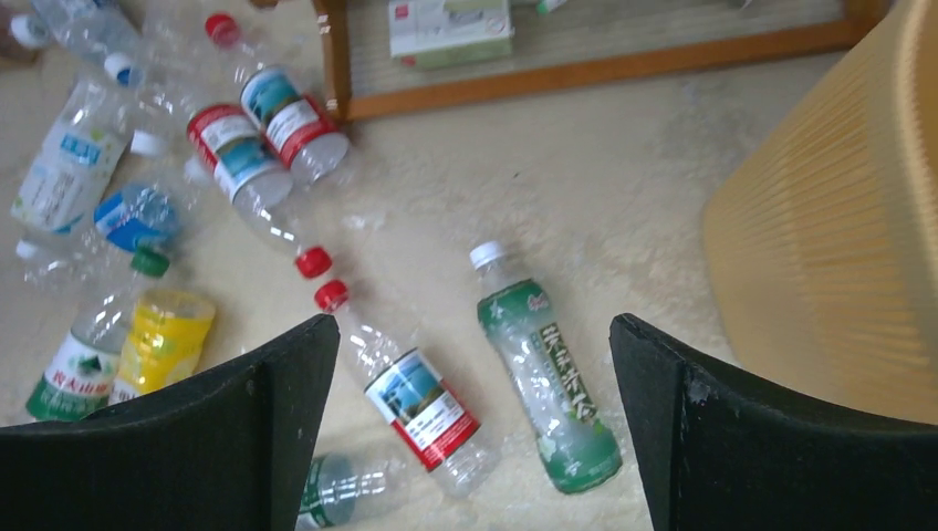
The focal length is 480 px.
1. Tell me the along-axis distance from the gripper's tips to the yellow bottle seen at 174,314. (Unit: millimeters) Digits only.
169
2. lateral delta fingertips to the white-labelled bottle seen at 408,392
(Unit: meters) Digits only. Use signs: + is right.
-0.057
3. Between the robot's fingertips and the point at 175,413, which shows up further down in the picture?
the point at 175,413
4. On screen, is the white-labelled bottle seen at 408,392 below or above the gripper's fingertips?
below
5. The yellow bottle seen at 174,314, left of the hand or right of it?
left
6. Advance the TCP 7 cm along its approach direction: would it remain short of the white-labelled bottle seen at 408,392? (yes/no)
yes
